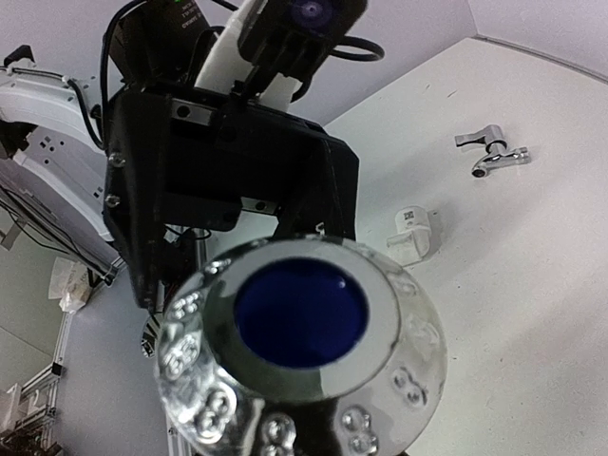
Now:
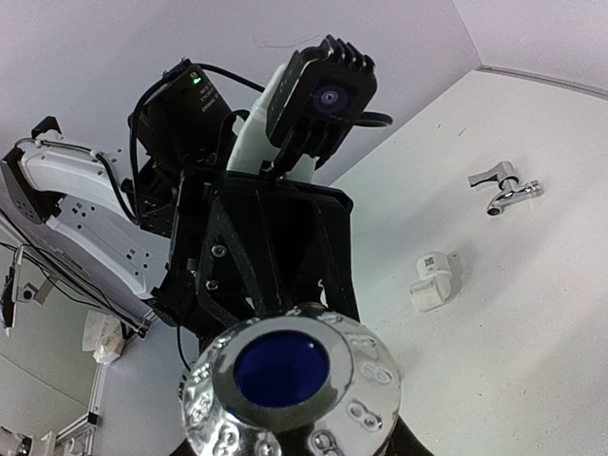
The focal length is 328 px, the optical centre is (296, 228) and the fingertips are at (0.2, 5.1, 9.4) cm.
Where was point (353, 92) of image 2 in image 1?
[339, 7]
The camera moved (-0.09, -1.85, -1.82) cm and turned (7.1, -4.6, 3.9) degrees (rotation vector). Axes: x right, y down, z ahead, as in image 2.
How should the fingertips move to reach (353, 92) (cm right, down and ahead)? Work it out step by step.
In image 1: (339, 7)
Lens distortion: too large to triangulate
Estimated depth ≈ 13.1 cm
Right of the camera ≈ 2.4 cm
Down from the camera ≈ -5.8 cm
From the fingertips = (right, down, depth) − fingertips = (2.4, -5.8, 13.1) − (0.2, 5.1, 9.4) = (2.2, -10.9, 3.7) cm
Between the fingers? no
